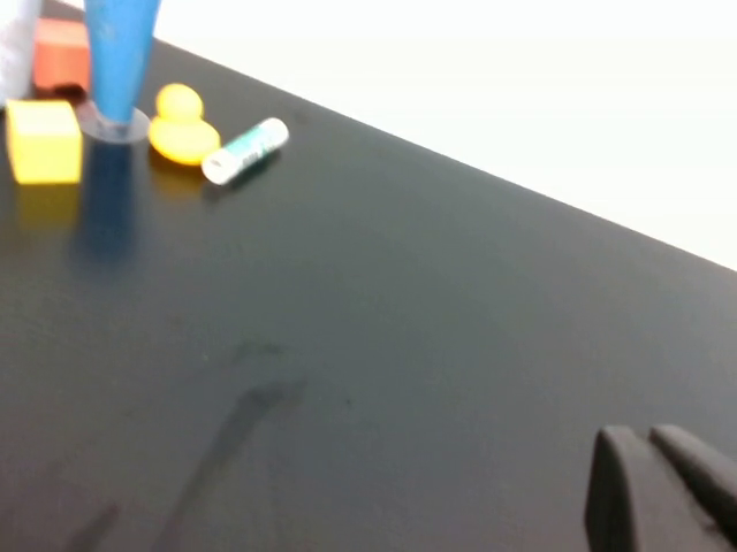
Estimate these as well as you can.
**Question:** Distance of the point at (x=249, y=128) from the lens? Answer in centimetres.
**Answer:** 56.4 centimetres

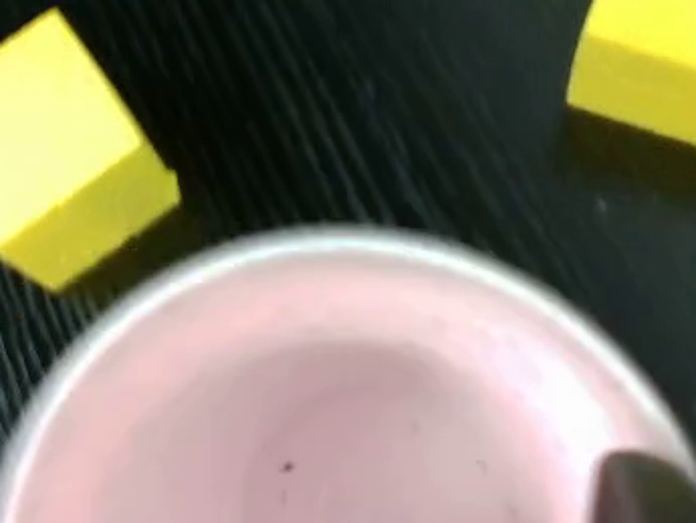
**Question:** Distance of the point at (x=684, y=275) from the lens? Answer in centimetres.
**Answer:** 26.7 centimetres

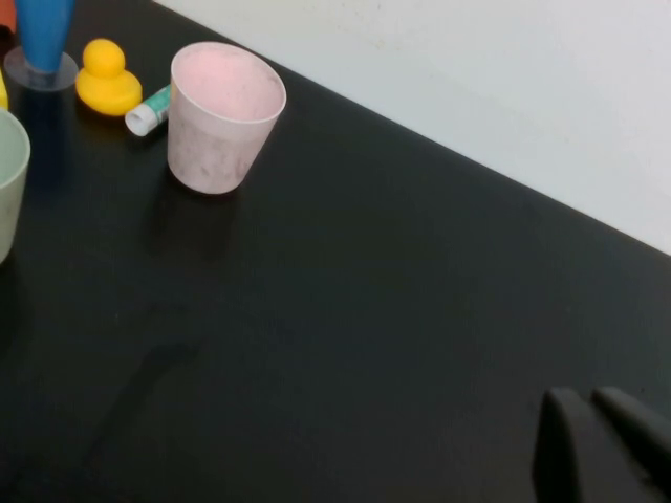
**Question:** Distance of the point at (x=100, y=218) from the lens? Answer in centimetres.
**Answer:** 43.9 centimetres

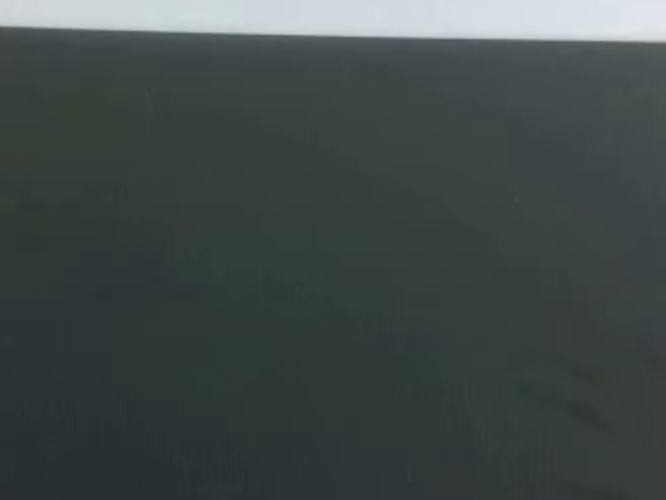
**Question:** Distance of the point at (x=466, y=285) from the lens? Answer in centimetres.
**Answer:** 50.4 centimetres

